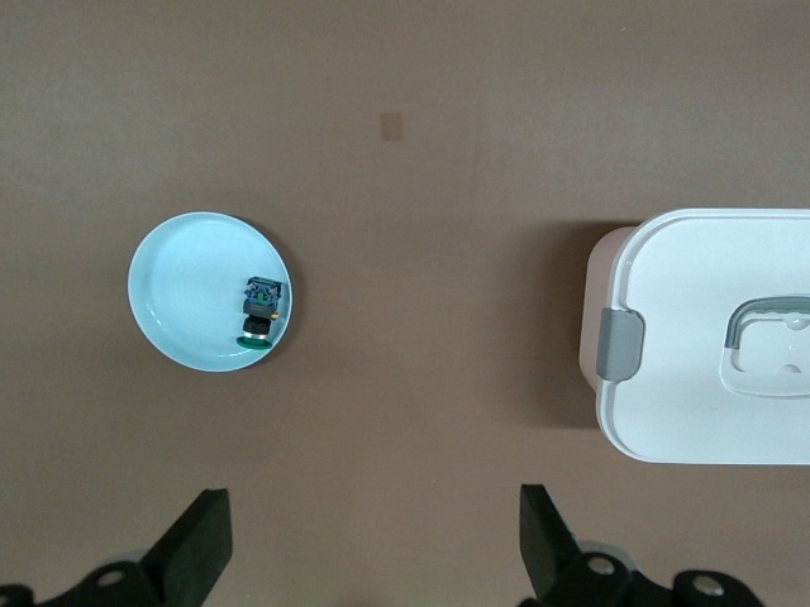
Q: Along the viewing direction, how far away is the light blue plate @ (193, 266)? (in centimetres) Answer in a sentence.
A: Its depth is about 56.3 centimetres.
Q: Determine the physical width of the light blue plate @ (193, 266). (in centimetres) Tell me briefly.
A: Maybe 18.4 centimetres.
